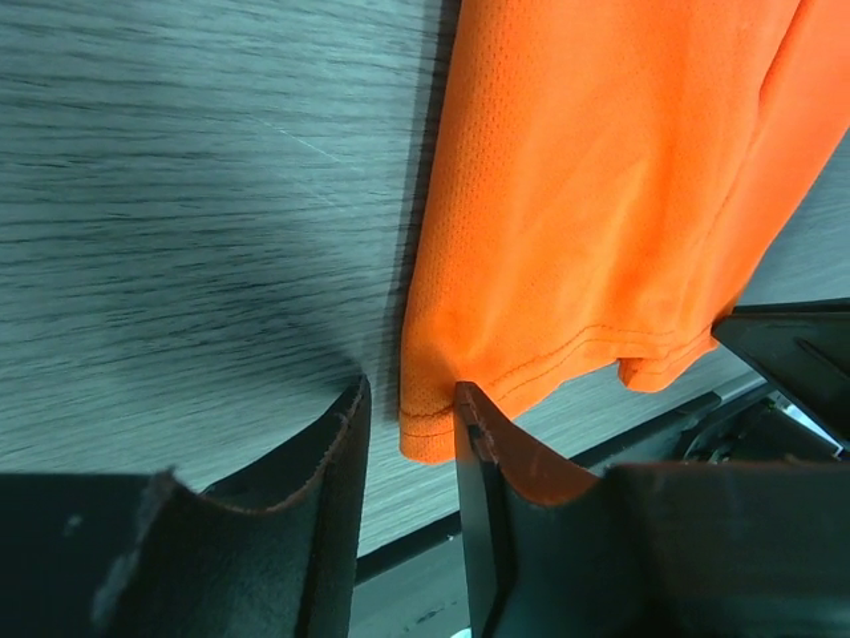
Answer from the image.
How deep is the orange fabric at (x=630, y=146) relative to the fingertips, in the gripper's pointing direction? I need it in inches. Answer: 2.2 inches.
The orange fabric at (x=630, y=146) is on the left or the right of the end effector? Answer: Right.
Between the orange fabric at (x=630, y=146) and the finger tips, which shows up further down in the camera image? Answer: The finger tips.
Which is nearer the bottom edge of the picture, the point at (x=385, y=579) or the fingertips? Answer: The point at (x=385, y=579).
